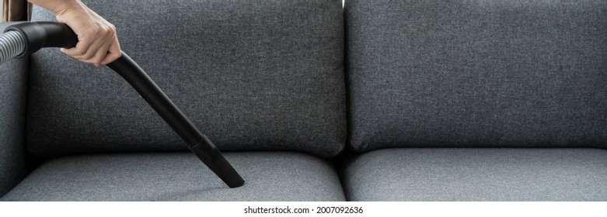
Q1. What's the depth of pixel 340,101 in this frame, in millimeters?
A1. about 1877 millimeters

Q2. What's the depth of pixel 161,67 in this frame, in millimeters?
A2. about 1797 millimeters

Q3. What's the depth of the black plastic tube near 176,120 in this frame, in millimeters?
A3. about 1569 millimeters

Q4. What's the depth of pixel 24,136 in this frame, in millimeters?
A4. about 1807 millimeters

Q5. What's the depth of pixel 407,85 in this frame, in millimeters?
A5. about 1869 millimeters

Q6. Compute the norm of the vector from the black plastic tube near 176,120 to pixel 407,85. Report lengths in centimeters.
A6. about 53.9 centimeters

